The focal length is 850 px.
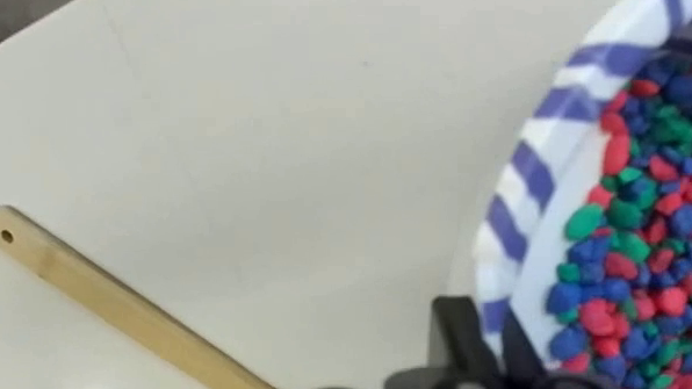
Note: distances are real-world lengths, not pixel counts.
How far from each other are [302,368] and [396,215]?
0.338 ft

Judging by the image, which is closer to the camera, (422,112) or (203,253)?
(422,112)

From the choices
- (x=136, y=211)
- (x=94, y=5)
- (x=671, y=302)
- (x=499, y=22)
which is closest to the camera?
(x=671, y=302)

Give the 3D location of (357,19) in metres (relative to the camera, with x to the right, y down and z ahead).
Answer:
(0.004, -0.072, 0.362)

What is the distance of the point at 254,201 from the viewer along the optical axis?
0.406m

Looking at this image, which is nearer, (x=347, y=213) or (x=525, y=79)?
(x=525, y=79)

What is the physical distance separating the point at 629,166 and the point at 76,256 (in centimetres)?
32.7

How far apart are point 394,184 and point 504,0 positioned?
90 mm

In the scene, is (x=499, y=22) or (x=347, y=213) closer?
(x=499, y=22)

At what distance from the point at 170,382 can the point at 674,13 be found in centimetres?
37.0

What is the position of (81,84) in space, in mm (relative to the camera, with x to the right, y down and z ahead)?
(-129, -53, 418)

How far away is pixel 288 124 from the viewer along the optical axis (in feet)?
1.273

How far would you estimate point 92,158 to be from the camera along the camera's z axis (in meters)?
0.430

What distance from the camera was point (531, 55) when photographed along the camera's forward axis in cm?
34.2

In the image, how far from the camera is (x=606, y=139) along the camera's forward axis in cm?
20.1

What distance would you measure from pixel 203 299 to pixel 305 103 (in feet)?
0.403

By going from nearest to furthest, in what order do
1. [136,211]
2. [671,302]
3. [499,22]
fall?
[671,302] → [499,22] → [136,211]

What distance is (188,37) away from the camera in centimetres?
39.1

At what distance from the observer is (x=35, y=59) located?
42.4cm

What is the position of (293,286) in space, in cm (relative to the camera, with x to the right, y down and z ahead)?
(-2.6, 4.5, 41.6)

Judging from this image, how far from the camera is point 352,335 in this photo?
0.414 metres

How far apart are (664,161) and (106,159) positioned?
0.297m

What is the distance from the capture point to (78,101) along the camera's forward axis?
0.423 metres
